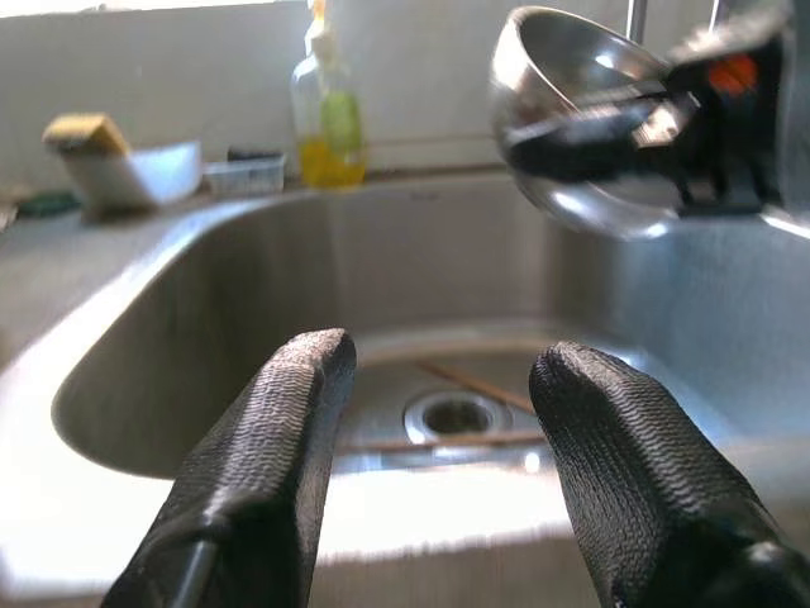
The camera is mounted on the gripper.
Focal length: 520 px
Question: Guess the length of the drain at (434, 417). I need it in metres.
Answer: Approx. 0.100m.

